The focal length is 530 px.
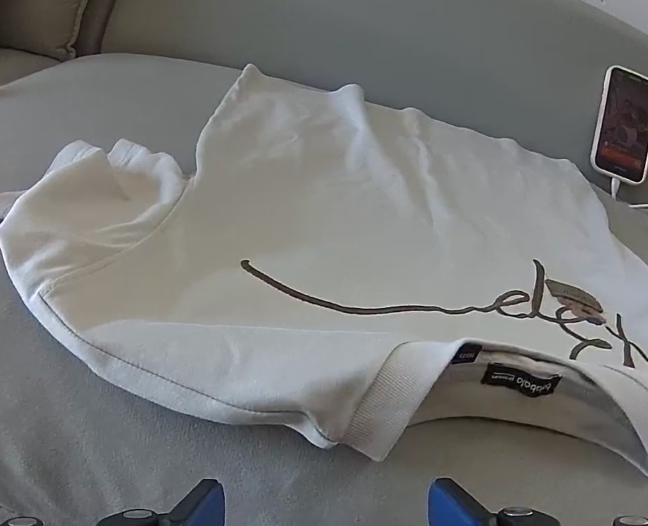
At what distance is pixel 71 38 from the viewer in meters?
0.700

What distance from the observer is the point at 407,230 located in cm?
38.2

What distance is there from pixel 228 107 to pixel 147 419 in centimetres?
38.3

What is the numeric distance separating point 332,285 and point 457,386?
10.1cm

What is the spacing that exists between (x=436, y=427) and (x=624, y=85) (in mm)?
620

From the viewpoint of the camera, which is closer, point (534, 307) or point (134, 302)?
point (134, 302)

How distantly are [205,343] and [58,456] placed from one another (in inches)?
3.19

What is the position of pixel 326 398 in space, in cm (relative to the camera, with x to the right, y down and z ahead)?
(0.1, 4.7, 17.8)

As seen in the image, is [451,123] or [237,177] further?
[451,123]

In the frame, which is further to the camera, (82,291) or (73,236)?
(73,236)

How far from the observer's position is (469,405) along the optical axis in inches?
8.50

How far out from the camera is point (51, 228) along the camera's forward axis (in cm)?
23.4

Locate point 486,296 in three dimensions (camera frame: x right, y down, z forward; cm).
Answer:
(10.3, 2.0, 32.7)

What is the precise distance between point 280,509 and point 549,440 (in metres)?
0.128

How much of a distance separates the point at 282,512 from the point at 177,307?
102mm

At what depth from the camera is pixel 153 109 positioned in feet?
1.613

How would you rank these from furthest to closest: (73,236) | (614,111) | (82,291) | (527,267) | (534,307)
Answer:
1. (614,111)
2. (527,267)
3. (534,307)
4. (73,236)
5. (82,291)

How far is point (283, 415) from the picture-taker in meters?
0.177

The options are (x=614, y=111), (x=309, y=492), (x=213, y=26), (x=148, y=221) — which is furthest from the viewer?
(x=213, y=26)

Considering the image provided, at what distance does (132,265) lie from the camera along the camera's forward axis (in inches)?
9.41

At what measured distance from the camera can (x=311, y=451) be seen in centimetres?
18.9

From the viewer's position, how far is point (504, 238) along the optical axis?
41.3 cm

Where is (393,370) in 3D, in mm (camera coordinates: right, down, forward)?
(25, 38, 185)
